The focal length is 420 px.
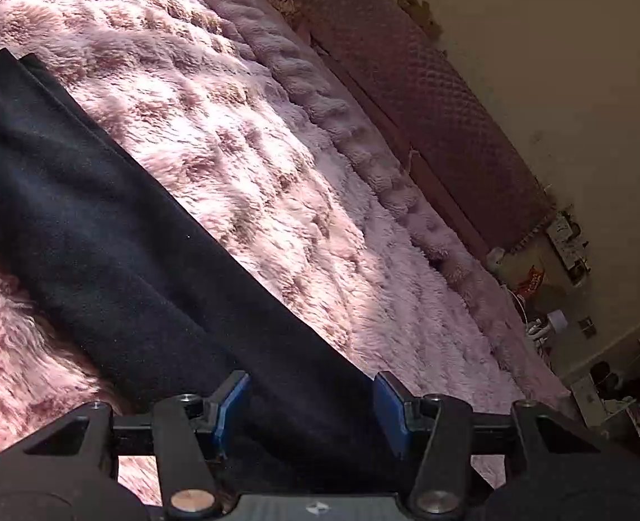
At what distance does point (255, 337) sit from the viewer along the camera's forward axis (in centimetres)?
24.1

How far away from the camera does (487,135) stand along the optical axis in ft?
6.300

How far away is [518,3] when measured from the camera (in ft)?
5.956

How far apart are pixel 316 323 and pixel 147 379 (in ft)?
0.622

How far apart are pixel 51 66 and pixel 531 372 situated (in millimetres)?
1202

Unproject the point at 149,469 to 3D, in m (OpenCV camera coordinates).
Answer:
(-0.074, 0.090, 0.155)

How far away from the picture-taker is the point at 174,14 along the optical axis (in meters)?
0.546

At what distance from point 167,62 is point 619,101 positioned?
2508 mm

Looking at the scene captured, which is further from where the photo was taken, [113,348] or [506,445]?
[113,348]

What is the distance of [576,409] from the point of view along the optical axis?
2372mm

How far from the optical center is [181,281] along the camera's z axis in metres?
0.235

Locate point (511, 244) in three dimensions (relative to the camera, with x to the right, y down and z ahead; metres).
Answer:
(0.998, -0.092, 2.034)

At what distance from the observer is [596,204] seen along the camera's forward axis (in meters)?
2.096

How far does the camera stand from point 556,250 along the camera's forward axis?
2.065 meters

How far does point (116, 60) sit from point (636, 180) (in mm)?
2702

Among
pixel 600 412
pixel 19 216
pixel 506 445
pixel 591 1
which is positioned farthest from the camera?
pixel 600 412

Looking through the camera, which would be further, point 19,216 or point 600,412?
point 600,412

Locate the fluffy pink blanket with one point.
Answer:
[259, 141]
